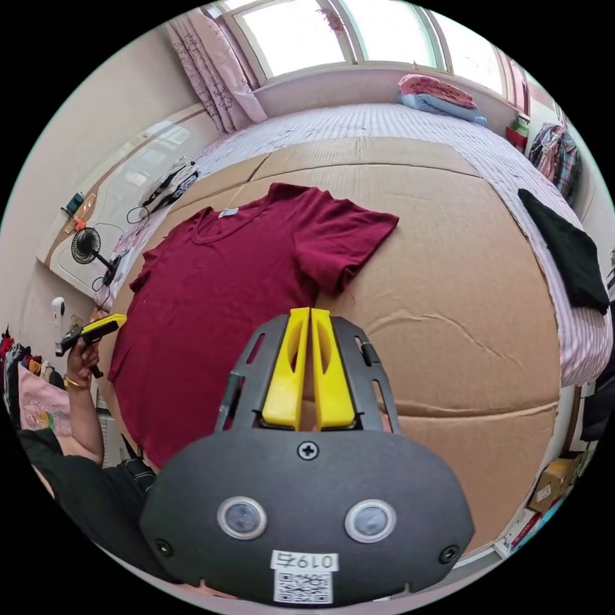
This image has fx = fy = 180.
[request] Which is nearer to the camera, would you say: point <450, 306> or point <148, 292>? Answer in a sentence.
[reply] In the depth comparison of point <450, 306> and point <148, 292>, the closer one is point <450, 306>.
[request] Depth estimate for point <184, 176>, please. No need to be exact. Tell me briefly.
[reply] The camera depth at point <184, 176> is 75 centimetres.
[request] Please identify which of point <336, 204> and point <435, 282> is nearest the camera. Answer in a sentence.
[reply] Of point <336, 204> and point <435, 282>, the lower depth value goes to point <435, 282>.
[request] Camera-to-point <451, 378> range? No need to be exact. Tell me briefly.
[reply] Point <451, 378> lies at roughly 15 centimetres from the camera.
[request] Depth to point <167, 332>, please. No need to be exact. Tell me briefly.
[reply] The range from the camera to point <167, 332> is 28 centimetres.
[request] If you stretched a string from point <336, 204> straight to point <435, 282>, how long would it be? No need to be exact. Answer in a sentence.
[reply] Point <435, 282> lies at a distance from point <336, 204> of about 21 centimetres.
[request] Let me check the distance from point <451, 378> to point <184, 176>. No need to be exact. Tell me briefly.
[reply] Straight-line distance, point <451, 378> to point <184, 176>: 138 centimetres.
